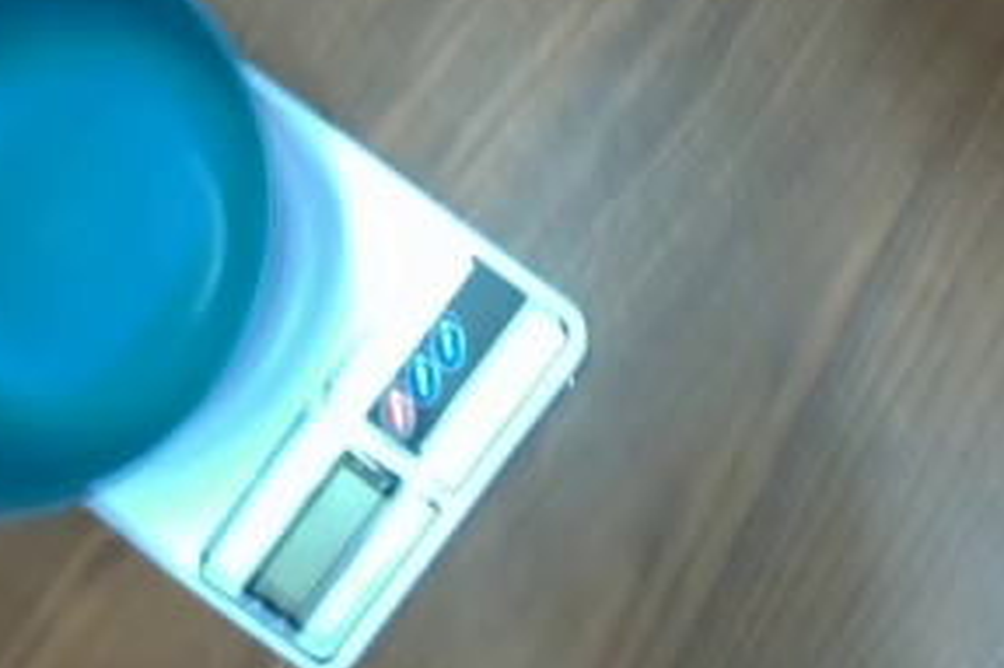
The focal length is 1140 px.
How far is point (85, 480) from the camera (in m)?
0.312
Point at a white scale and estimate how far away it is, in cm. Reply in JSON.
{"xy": [309, 487], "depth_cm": 38.1}
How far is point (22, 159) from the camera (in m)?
0.370
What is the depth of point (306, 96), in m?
0.402
